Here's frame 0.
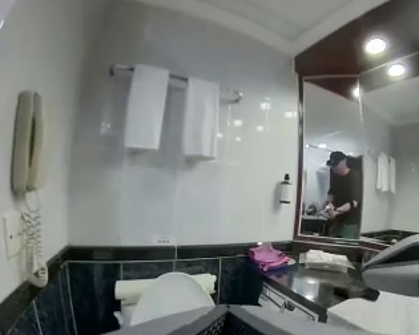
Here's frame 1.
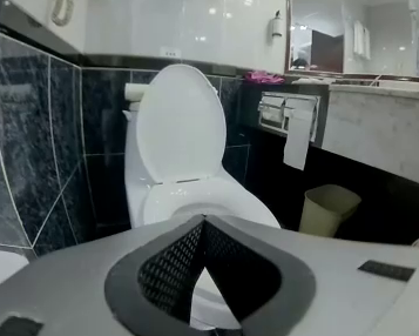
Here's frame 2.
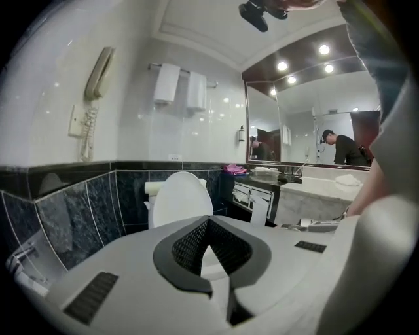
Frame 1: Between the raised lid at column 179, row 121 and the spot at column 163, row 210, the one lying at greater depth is the raised lid at column 179, row 121.
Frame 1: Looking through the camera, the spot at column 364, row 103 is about 15.7 inches away.
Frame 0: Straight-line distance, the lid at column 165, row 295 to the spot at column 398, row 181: 91.8 inches.
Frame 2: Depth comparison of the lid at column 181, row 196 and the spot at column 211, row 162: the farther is the spot at column 211, row 162.
